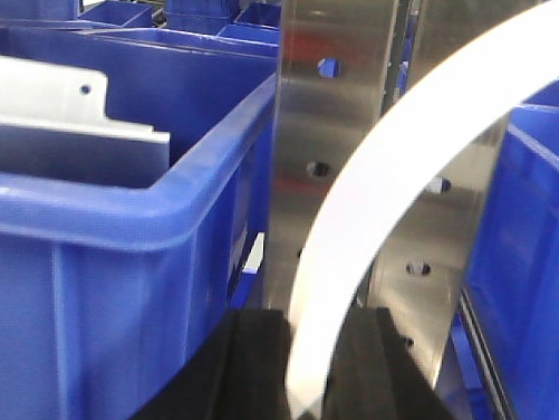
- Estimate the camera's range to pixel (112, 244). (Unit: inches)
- It's 7.4 in away.
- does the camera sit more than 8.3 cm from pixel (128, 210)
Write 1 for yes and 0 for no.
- 1
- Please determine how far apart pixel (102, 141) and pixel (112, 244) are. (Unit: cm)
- About 4.3 cm, straight-line.
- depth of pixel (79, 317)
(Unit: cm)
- I'd estimate 21.1 cm.
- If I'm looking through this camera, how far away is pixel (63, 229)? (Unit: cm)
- Looks like 18.8 cm.
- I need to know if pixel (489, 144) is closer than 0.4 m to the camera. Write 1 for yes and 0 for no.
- 1
